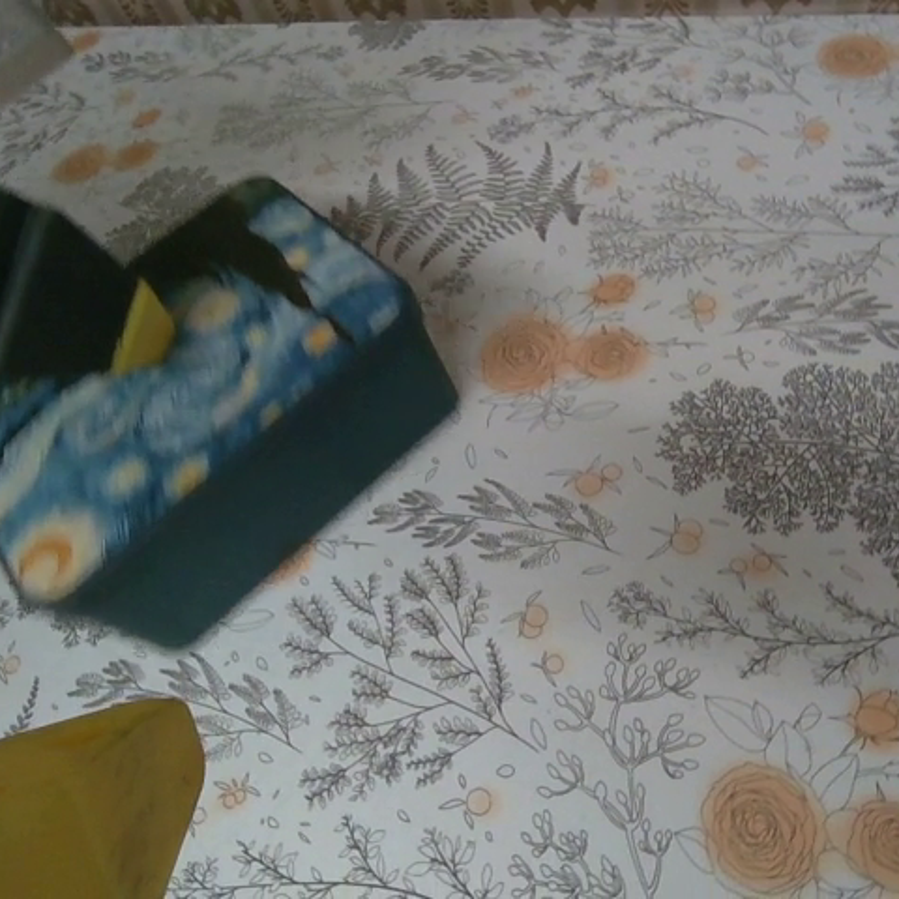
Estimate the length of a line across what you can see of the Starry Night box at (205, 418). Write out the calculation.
True size ≈ 17.1 cm
Edges: (2, 560), (402, 283)
Size in pixels = √((402 − 2)² + (560 − 283)²) = 487 px
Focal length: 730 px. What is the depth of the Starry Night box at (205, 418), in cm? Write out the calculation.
Distance = focal length × true size ÷ size in pixels = 730 × 17.1 ÷ 487 = 25.6 cm
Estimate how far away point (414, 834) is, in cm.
25.8
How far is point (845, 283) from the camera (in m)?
0.341
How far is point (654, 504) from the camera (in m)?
0.303
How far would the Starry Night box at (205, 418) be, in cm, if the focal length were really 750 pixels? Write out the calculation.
Distance = focal length × true size ÷ size in pixels = 750 × 17.1 ÷ 487 = 26.3 cm
